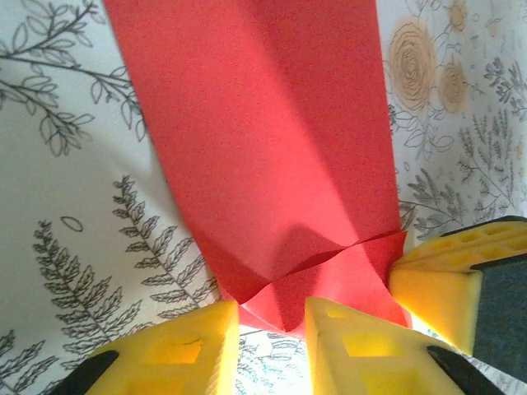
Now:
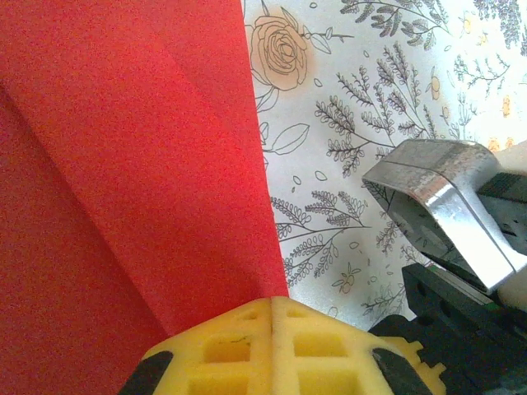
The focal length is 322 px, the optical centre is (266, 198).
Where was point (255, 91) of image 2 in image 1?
[437, 106]
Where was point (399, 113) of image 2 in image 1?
[497, 157]
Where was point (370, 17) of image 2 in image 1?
[497, 86]
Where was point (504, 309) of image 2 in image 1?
out of view
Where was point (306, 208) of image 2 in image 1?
[440, 193]
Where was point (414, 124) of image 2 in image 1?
[503, 170]
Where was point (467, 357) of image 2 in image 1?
out of view
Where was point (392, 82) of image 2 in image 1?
[498, 134]
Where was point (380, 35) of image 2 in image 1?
[499, 100]
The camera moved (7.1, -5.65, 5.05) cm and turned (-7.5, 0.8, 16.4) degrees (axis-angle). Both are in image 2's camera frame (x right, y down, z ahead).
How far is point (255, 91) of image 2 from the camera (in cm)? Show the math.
In image 1: (437, 106)
Lens distortion: small
Without the rotation = (437, 106) rotated by (7.5, -0.8, -16.4) degrees = (400, 12)
Disparity in x = 400 - 255 = 145 px
Pixels from centre = 400 - 266 = 134 px
Depth = (focal length * move right - pixels from centre * move ahead) / disparity = (322 * 7.1 - 134 * 5.05) / 145 = (2286.2 - 676.7) / 145 = 1609.5 / 145 = 11.1 cm
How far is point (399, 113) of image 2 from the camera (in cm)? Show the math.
In image 1: (497, 157)
Lens distortion: small
Without the rotation = (497, 157) rotated by (7.5, -0.8, -16.4) degrees = (472, 49)
Disparity in x = 472 - 399 = 73 px
Pixels from centre = 472 - 266 = 206 px
Depth = (focal length * move right - pixels from centre * move ahead) / disparity = (322 * 7.1 - 206 * 5.05) / 73 = (2286.2 - 1040.3) / 73 = 1245.9 / 73 = 17.1 cm
